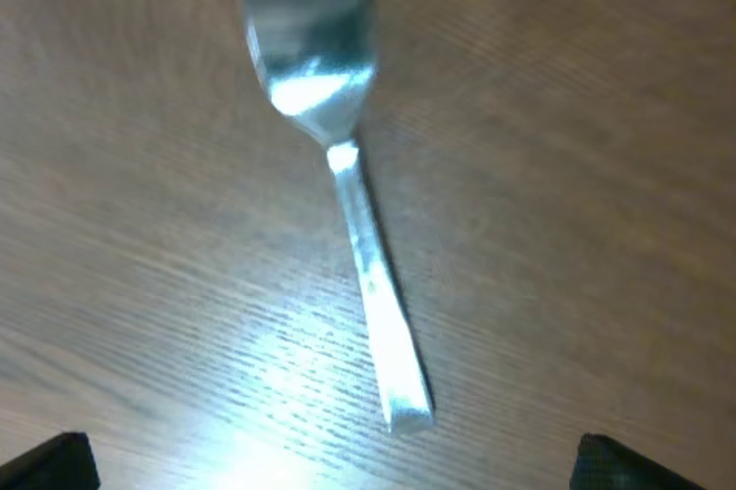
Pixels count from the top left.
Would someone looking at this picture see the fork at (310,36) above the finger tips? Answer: yes
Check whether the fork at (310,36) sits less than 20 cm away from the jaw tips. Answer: yes
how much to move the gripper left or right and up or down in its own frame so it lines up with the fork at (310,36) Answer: left: 0.5 cm; up: 7.4 cm
